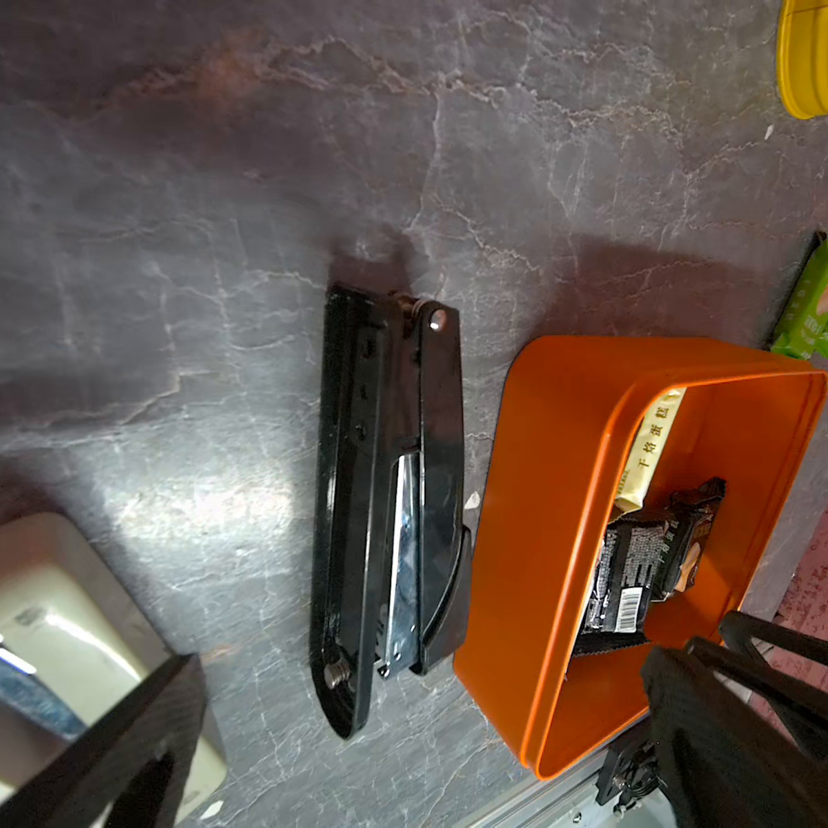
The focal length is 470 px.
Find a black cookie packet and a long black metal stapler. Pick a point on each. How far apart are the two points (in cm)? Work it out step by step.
Black cookie packet: pixel (654, 541), depth ≈ 25.5 cm
Long black metal stapler: pixel (387, 418), depth ≈ 13.8 cm
Difference across the image ≈ 15.1 cm
Depth difference = 25.5 - 13.8 = 11.7 cm
Total distance = √(difference across the image² + depth difference²) = √(15.1² + 11.7²) = 19.1 cm
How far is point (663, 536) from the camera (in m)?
0.26
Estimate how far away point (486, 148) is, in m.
0.16
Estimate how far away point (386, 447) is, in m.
0.14
